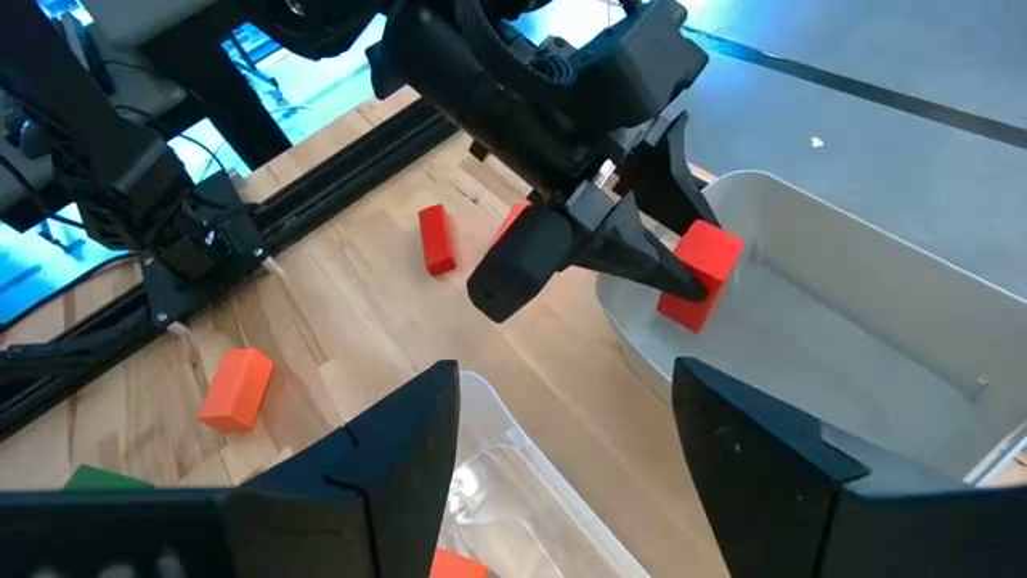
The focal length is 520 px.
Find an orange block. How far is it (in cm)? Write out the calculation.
Location: (236, 392)
Edge pixels: (222, 431), (254, 349)
Apparent span = sqrt((254 - 222)^2 + (431 - 349)^2) = 88 px
Physical span: about 6.7 cm
Distance from the camera = focal length * physical span / apparent span = 520 * 6.7 / 88 = 39.6 cm
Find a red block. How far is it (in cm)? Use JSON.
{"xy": [437, 235], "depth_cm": 47.2}
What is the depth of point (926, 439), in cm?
28.5
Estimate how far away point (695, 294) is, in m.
0.27
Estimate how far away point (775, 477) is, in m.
0.07
